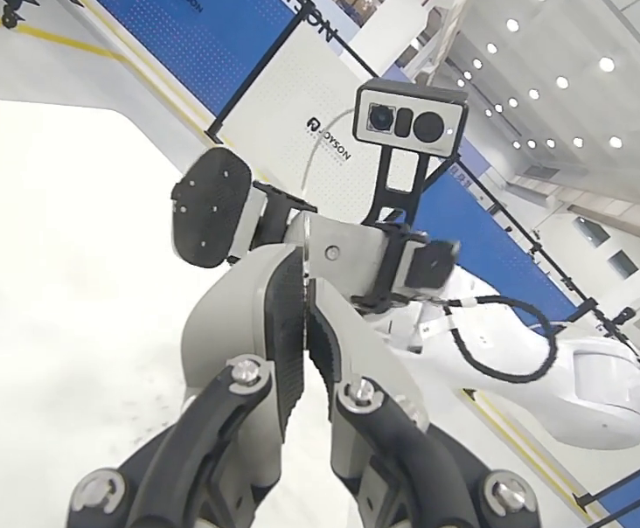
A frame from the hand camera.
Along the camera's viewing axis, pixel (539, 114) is 6.32 meters out.
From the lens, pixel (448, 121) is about 0.25 meters away.
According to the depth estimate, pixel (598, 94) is 5.27 meters from the camera.
